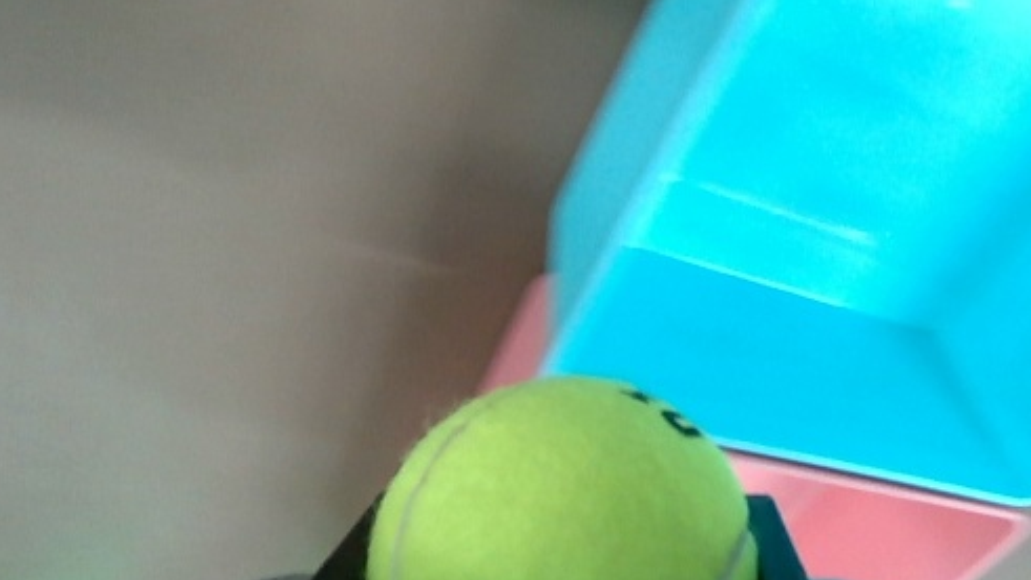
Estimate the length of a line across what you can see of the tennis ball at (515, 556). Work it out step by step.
Actual size ~ 5.6 cm
Edge pixels: (370, 556), (754, 556)
Size in the image = 754 - 370 = 384 px
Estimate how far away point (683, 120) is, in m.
0.209
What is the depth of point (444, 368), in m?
0.397
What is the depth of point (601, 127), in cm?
29.4
